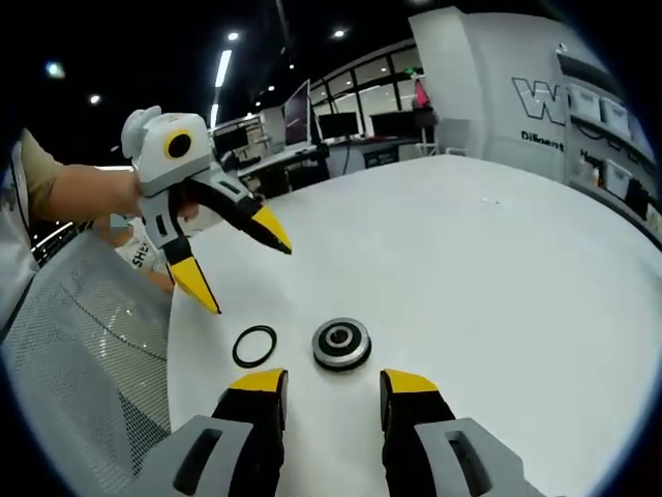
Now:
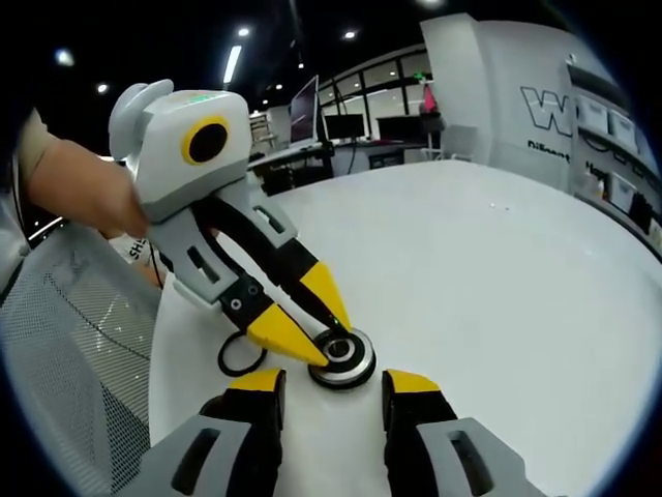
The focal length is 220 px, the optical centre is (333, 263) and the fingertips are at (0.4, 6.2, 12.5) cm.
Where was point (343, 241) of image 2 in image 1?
[339, 240]
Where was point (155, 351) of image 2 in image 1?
[171, 351]
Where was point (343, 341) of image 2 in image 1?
[343, 329]
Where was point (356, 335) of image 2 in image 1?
[353, 325]
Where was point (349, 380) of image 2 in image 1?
[348, 362]
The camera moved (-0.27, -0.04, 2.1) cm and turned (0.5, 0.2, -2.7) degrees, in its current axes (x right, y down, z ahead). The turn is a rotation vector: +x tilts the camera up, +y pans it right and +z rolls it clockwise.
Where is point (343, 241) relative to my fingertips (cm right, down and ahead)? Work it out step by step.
Same point in image 1: (339, 240)
Lens distortion: small
Without the rotation = (339, 240) rotated by (-0.5, -0.2, 2.7) degrees = (339, 242)
Parallax in x = 339 - 343 = -4 px, too small to triangulate
Depth: about 28.1 cm
Right of the camera = (x - centre x) * depth / focal length = (343 - 333) * 28.1 / 220 = 1.3 cm
Down from the camera = (y - centre y) * depth / focal length = (241 - 263) * 28.1 / 220 = -2.8 cm
From the fingertips = (right, down, depth) - fingertips = (1.3, -2.8, 28.1) - (0.4, 6.2, 12.5) = (0.9, -9.0, 15.6) cm
Between the fingers? no
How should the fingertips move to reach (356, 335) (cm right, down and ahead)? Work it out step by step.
Same point in image 1: (353, 325)
Lens distortion: small
Without the rotation = (353, 325) rotated by (-0.5, -0.2, 2.7) degrees = (349, 328)
Parallax in x = 349 - 356 = -7 px, too small to triangulate
Depth: about 13.4 cm
Right of the camera: about 1.4 cm
Down from the camera: about 4.6 cm
From the fingertips = (right, down, depth) - fingertips = (1.4, 4.6, 13.4) - (0.4, 6.2, 12.5) = (1.0, -1.6, 0.9) cm
Between the fingers? maybe
